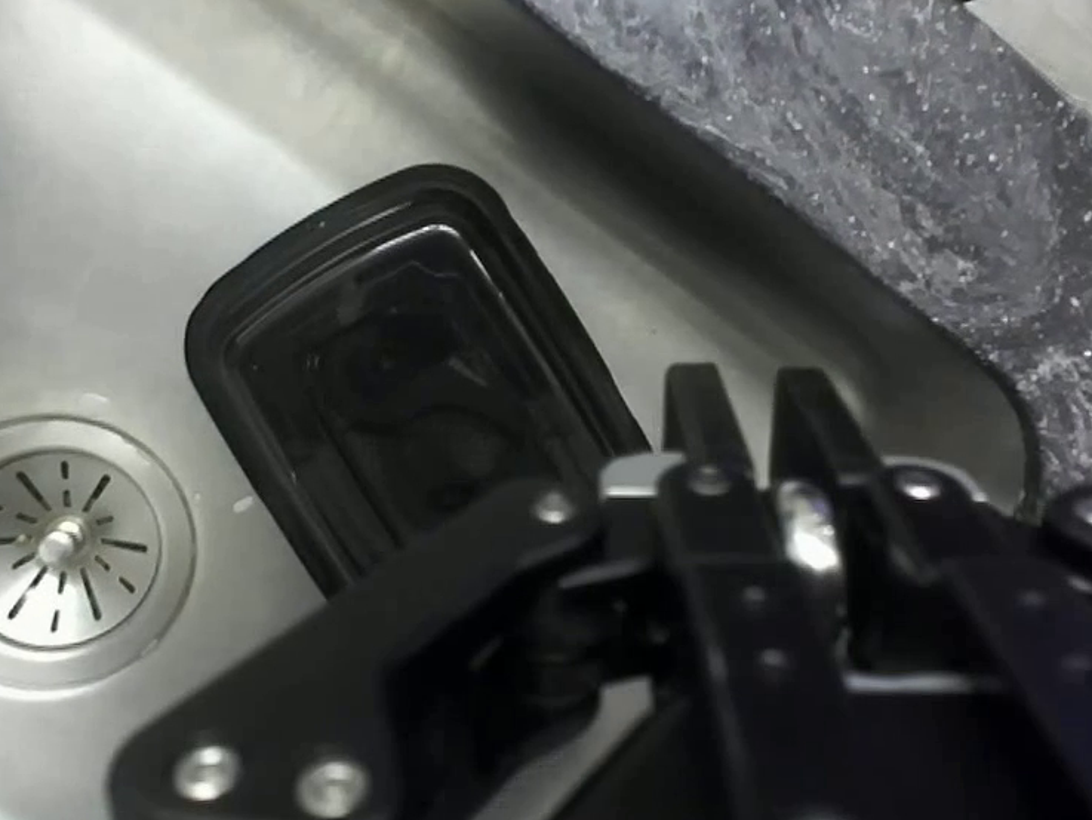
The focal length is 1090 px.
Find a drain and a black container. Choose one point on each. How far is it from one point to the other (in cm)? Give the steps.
Drain: pixel (46, 530), depth: about 47.1 cm
Black container: pixel (394, 364), depth: about 44.6 cm
Offset across the image: about 17.1 cm
Depth offset = 47.1 - 44.6 = 2.5 cm
Distance = sqrt(offset across the image^2 + depth offset^2) = sqrt(17.1^2 + 2.5^2) = 17.3 cm
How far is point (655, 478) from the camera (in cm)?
13.7
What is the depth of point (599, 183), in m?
0.484
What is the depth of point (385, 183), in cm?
47.2
